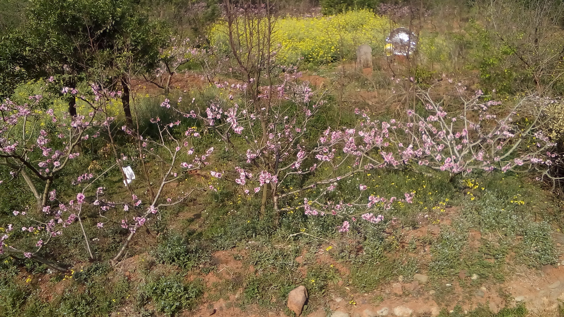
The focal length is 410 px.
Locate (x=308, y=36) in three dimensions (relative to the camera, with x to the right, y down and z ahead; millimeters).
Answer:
(871, -3927, 13070)

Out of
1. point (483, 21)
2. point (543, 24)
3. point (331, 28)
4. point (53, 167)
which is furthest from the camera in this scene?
point (331, 28)

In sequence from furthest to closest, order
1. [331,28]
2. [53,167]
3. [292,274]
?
[331,28], [53,167], [292,274]

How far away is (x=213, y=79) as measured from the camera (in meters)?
8.93

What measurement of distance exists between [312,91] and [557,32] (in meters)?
5.11

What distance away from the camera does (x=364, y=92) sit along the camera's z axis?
878 centimetres

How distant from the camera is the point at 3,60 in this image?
556cm

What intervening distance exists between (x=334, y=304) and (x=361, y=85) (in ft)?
19.7

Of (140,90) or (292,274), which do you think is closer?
(292,274)

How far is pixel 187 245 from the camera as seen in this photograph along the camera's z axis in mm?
4520

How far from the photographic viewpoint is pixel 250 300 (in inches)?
159

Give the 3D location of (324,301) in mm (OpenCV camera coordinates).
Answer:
(423, 1438, 4059)

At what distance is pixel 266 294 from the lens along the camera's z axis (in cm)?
410

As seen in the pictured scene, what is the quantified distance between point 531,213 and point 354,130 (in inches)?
98.0

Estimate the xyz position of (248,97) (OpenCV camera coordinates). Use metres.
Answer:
(-0.58, -1.05, 6.98)

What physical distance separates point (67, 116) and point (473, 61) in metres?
7.75

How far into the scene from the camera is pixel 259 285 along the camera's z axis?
4176mm

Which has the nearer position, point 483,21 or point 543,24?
point 543,24

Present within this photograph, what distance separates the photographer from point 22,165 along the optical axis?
492cm

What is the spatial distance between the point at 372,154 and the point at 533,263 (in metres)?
2.69

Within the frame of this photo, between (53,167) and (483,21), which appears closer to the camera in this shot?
(53,167)

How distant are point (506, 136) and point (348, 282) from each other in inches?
124

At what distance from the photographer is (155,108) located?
7836 mm
